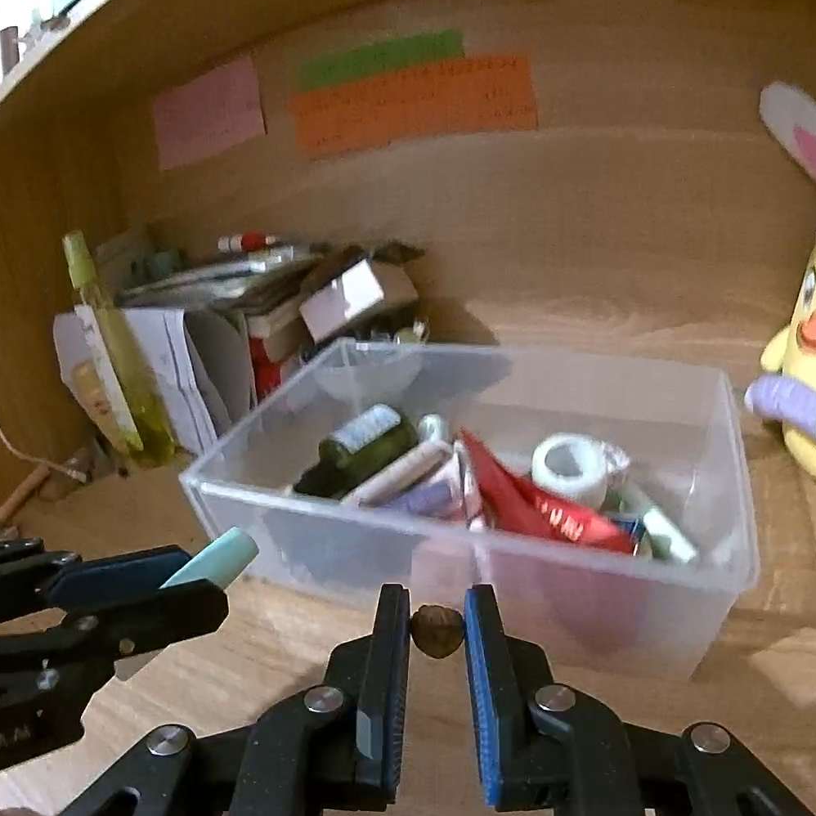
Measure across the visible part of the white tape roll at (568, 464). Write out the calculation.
Real size: about 3.9 cm
Opposite edges: (535, 450), (607, 480)
Size in the image = sqrt((607 - 535)^2 + (480 - 450)^2) = 78 px
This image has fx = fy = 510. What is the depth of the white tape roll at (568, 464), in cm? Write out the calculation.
Depth = focal length * real size / size in the image = 510 * 3.9 / 78 = 25.5 cm
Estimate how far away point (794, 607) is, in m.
0.204
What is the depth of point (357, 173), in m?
0.373
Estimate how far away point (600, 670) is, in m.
0.205
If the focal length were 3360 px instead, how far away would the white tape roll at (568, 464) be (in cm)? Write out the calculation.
Depth = focal length * real size / size in the image = 3360 * 3.9 / 78 = 168.0 cm
